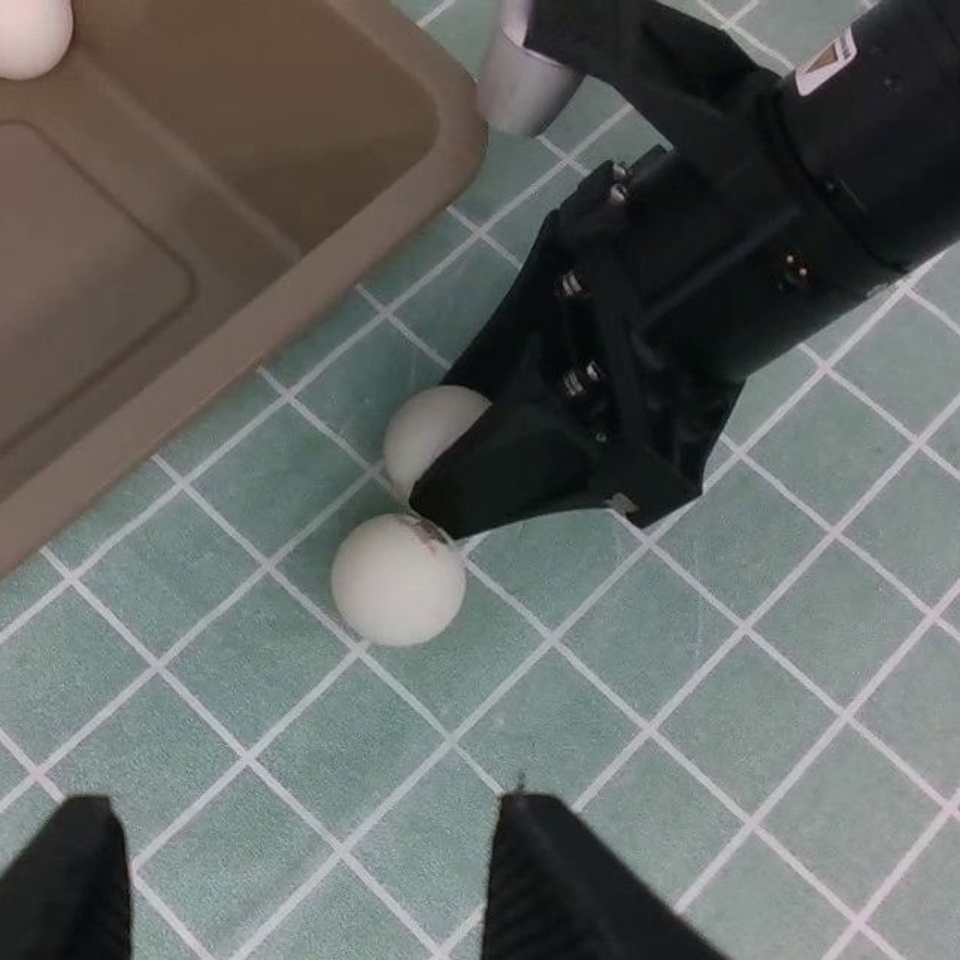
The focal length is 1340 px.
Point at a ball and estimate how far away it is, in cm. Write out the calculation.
Position in the image: (400, 562)
Edge pixels: (350, 534), (444, 628)
Size in pixels = sqrt((444 - 350)^2 + (628 - 534)^2) = 133 px
Actual size: about 3.8 cm
Depth = focal length * actual size / size in pixels = 1340 * 3.8 / 133 = 38.3 cm
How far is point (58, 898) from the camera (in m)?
0.094
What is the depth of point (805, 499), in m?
0.442
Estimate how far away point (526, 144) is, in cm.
49.1
